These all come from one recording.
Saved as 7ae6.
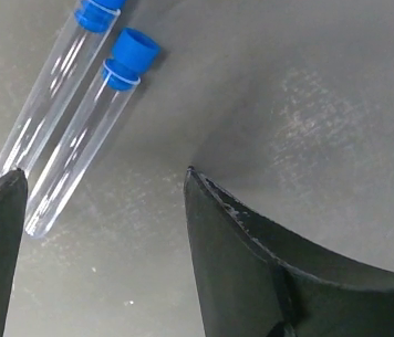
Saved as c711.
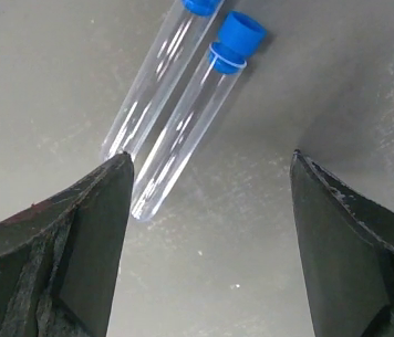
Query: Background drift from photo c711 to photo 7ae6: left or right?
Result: left
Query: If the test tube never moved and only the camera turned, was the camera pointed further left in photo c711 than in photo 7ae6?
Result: yes
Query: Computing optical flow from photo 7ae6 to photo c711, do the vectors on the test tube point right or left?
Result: right
